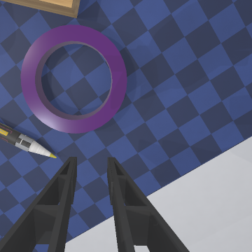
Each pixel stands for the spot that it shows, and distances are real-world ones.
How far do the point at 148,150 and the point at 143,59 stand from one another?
0.334ft

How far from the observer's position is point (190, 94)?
0.833ft

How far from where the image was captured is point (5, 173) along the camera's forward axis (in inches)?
9.99

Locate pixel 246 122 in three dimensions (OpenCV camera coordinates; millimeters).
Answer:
(128, -3, 268)

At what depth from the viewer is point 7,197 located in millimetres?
262

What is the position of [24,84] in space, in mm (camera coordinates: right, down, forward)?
(-100, -40, 209)

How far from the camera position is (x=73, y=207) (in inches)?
10.79

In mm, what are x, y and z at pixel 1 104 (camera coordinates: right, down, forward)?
(-140, -24, 233)

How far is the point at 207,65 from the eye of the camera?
0.248m

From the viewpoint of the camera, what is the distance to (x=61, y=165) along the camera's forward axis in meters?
0.258

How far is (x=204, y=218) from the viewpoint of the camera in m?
1.164

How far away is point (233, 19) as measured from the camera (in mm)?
239

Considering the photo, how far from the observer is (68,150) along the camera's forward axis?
0.255 m
